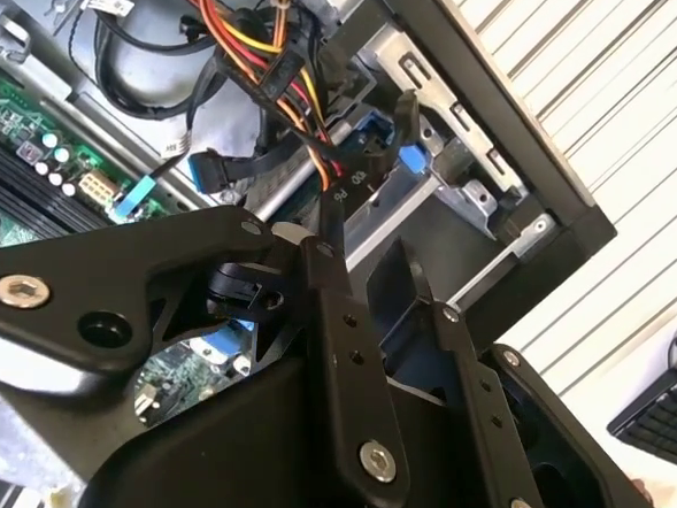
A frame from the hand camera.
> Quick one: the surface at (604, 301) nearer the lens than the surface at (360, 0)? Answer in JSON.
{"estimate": false}
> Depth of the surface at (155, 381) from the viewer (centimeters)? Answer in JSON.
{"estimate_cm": 36.1}
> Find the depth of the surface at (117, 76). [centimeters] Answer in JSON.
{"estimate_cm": 28.9}
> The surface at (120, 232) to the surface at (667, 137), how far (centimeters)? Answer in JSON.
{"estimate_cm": 42.4}
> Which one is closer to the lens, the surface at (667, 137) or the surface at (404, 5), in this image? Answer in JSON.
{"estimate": "surface at (404, 5)"}
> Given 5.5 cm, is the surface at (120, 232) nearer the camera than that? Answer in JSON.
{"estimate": false}
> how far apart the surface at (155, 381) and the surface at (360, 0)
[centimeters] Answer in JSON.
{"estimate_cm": 32.2}
